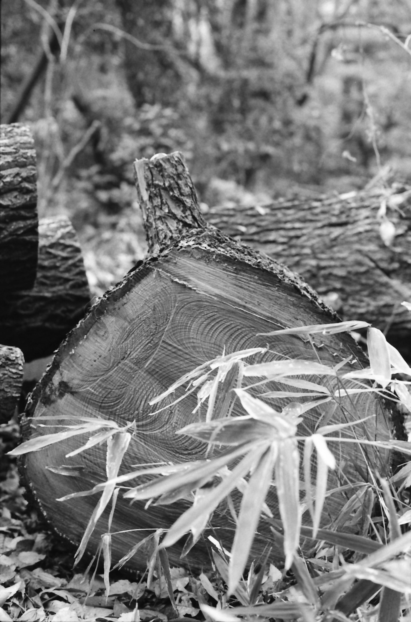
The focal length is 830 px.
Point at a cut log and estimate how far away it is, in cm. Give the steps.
Position in the image: (167, 347)
Edge pixels: (76, 543), (245, 247)
Size in the image = sqrt((245 - 76)^2 + (543 - 247)^2) = 341 px
True size: about 45.1 cm
Depth = focal length * true size / size in the image = 830 * 45.1 / 341 = 109.8 cm
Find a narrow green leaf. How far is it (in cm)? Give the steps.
Position in the image: (250, 515)
Edge pixels: (229, 593), (273, 444)
Size in the image = sqrt((273 - 229)^2 + (593 - 444)^2) = 155 px
True size: about 14.4 cm
Depth = focal length * true size / size in the image = 830 * 14.4 / 155 = 77.1 cm
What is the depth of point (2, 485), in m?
1.392
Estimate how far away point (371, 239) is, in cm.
160.2
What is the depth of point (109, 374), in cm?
110.5
